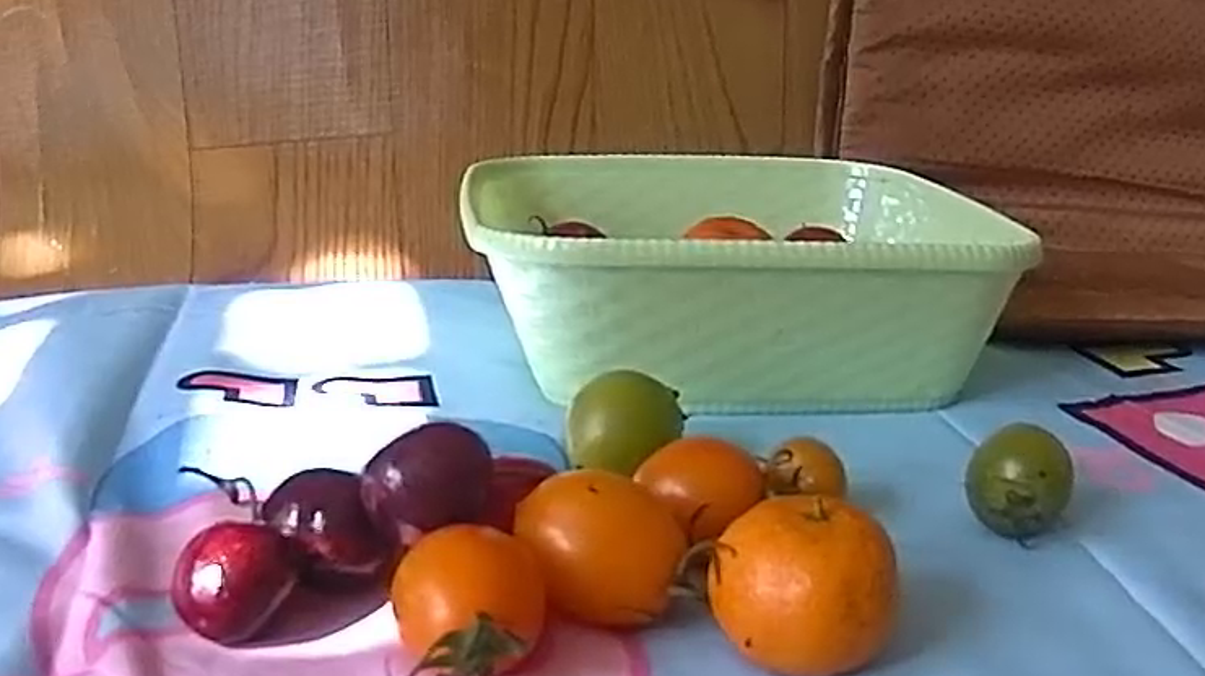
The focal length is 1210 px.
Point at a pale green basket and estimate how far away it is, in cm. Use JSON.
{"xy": [882, 317], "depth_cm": 32.5}
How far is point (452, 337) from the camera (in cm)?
41.5
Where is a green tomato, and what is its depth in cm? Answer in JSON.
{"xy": [1017, 478], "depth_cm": 26.3}
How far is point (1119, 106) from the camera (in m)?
0.51
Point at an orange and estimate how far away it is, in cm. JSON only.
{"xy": [800, 582], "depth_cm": 21.7}
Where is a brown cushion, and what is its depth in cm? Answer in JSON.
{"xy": [1135, 31], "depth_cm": 48.7}
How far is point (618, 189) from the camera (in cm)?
46.6
